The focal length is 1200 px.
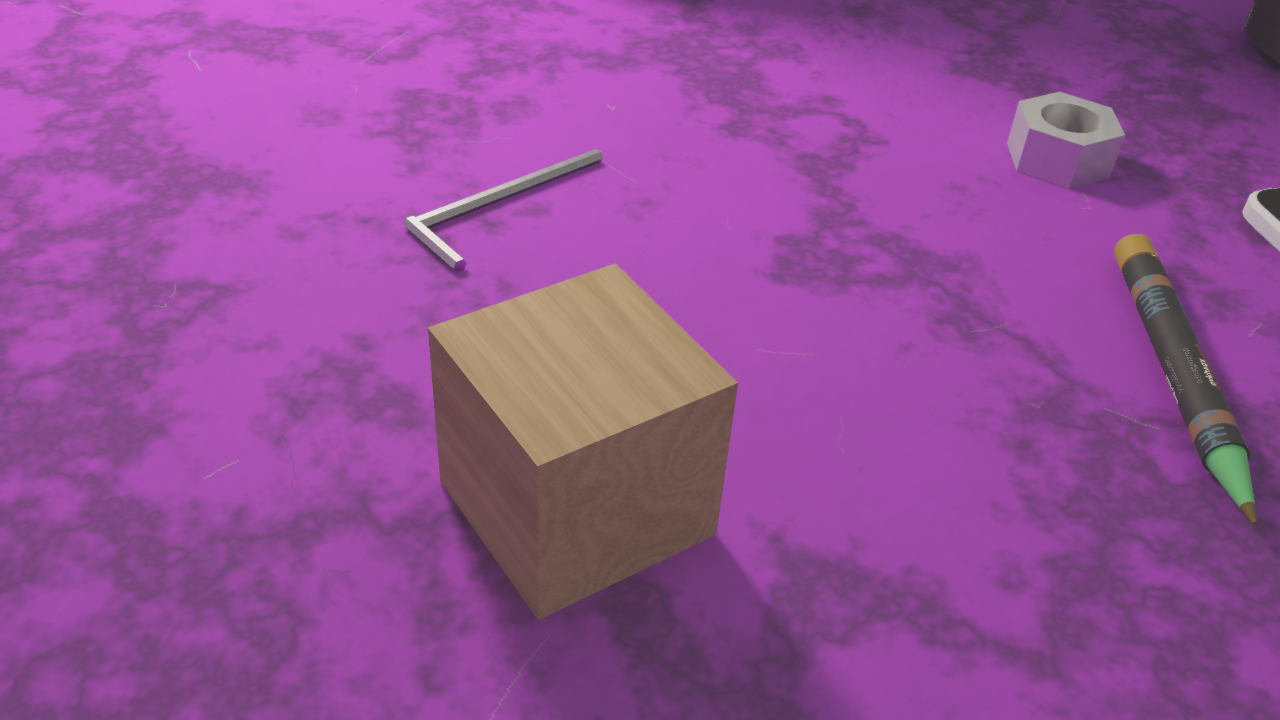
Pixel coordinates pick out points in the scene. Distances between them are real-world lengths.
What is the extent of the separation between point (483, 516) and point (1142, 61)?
0.35m

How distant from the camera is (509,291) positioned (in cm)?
34.6

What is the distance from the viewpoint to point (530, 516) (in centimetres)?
24.1

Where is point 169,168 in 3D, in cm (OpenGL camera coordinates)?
(-15.1, 6.2, -38.6)

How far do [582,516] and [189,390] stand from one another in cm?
12.4

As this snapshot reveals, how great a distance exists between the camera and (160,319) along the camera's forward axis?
32.9 cm

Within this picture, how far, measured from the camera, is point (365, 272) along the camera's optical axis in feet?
1.15

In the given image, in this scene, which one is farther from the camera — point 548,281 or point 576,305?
point 548,281

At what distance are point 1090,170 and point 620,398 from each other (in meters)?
0.23

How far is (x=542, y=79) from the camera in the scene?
0.44 meters

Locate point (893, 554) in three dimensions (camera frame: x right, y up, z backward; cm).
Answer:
(5.9, -4.5, -27.9)

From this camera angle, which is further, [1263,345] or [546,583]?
[1263,345]

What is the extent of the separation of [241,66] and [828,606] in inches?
11.92

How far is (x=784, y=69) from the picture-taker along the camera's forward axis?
0.46 m

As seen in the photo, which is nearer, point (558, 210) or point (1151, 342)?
point (1151, 342)

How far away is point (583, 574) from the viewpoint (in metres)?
0.26

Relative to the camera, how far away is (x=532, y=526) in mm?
242
